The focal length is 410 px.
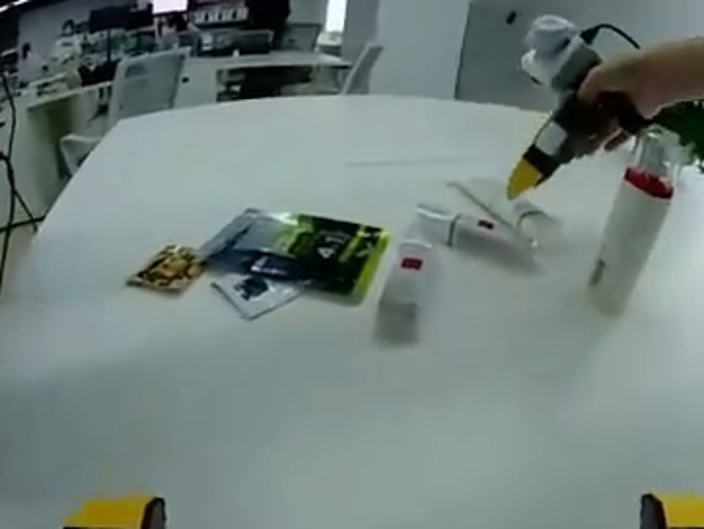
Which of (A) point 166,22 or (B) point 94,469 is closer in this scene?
(B) point 94,469

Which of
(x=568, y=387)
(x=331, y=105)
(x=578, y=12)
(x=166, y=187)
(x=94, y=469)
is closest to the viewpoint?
(x=94, y=469)

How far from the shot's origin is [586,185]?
639mm

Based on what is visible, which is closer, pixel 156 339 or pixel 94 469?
pixel 94 469

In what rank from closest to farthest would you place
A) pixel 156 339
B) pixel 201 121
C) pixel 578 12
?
pixel 156 339
pixel 201 121
pixel 578 12

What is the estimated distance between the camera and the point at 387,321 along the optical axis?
11.86 inches

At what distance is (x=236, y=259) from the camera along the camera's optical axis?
0.356 meters

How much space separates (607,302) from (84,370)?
429 millimetres

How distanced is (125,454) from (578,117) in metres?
0.448

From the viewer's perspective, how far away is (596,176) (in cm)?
70.2

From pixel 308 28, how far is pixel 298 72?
2.105 feet

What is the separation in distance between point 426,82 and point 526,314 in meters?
3.193

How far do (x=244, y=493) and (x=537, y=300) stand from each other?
0.923 feet

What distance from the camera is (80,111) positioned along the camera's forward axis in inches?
82.77

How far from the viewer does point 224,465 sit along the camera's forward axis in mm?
196

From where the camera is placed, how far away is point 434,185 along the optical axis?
1.776ft

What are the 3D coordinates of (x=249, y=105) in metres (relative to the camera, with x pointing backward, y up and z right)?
(-0.951, 0.393, -0.258)

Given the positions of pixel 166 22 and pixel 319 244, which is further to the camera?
pixel 166 22

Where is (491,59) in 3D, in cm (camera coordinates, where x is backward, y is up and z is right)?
(-336.9, 195.6, 121.7)

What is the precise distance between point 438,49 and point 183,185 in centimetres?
305.5

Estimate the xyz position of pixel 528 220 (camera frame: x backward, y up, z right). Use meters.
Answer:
(-0.411, 0.050, 0.185)

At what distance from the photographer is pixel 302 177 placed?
0.539 m

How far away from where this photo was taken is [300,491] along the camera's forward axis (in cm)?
18.6
